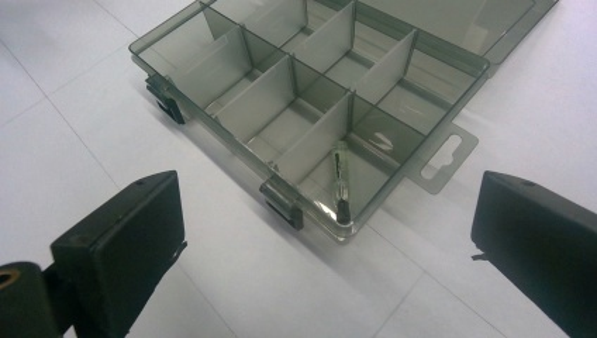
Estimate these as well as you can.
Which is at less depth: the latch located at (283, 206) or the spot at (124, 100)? That would be the latch located at (283, 206).
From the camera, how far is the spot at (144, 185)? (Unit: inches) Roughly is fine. Close to 3 inches.
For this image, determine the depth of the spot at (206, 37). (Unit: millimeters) It's roughly 241 millimeters from the lens.
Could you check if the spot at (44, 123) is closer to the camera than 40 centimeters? Yes.
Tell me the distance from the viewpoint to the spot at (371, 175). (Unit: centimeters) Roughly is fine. Maybe 19 centimeters.
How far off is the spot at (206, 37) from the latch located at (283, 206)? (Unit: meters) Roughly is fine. approx 0.16 meters
